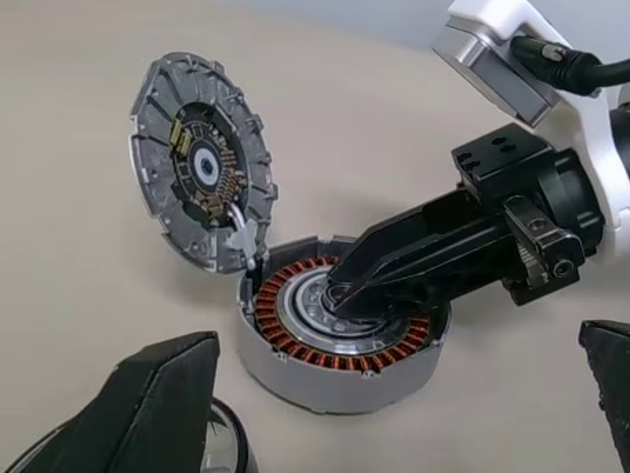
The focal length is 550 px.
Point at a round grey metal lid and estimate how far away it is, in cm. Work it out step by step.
Location: (199, 155)
Endpoints: (175, 53), (230, 273)
Size in pixels = sqrt((230 - 175)^2 + (273 - 53)^2) = 227 px
True size: about 8.5 cm
Depth = focal length * true size / size in pixels = 550 * 8.5 / 227 = 20.6 cm
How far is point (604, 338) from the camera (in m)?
0.097
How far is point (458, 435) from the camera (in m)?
0.206
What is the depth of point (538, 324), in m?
0.260
